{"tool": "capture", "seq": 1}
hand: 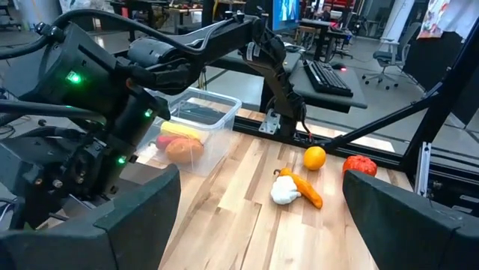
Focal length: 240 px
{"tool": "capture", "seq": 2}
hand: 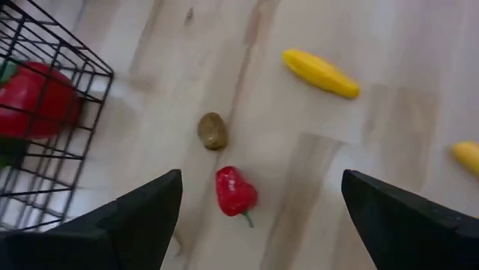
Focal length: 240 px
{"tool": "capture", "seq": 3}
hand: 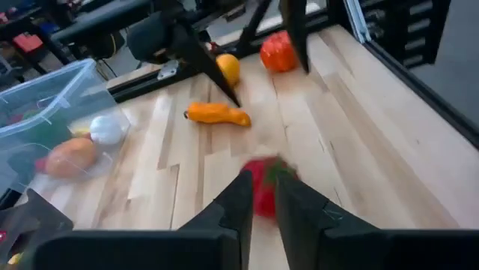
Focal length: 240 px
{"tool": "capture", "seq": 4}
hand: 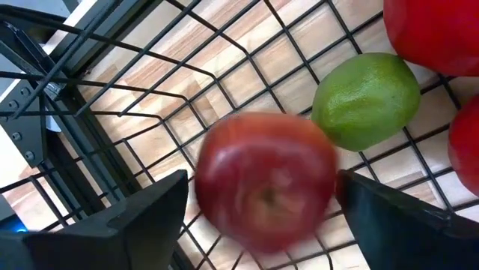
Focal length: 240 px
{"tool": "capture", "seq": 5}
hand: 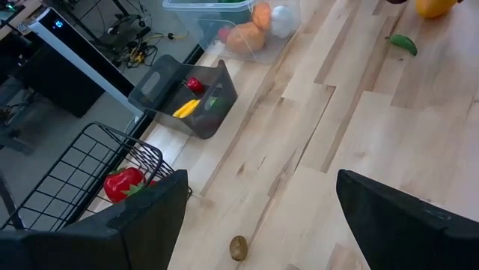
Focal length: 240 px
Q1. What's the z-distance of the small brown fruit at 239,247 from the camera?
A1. 322 mm.

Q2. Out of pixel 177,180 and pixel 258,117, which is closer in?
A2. Pixel 177,180.

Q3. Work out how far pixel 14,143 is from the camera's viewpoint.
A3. 2553 mm.

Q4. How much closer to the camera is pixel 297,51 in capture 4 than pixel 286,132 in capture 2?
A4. 34 mm.

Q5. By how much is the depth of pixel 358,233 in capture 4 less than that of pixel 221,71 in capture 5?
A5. 341 mm.

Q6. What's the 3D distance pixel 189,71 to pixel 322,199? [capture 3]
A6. 566 mm.

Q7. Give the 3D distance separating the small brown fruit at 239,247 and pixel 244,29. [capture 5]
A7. 371 mm.

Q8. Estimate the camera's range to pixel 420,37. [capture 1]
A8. 4572 mm.

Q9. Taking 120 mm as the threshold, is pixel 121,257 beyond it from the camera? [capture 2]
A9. No.

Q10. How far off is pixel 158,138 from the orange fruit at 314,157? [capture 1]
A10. 397 mm.

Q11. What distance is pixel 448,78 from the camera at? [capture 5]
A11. 346 mm.

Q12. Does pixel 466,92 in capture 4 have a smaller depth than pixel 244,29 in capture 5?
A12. Yes.

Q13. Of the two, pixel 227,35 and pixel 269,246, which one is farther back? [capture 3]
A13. Pixel 227,35.

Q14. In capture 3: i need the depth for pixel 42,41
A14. 3581 mm.

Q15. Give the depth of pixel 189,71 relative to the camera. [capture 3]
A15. 590 mm.

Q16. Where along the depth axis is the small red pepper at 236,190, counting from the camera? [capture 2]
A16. 165 mm.

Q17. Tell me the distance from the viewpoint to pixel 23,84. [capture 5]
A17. 2164 mm.

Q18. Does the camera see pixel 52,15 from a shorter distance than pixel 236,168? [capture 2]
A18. No.

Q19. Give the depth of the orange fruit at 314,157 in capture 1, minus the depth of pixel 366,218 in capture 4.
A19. 551 mm.

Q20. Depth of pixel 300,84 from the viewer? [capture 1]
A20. 1078 mm.

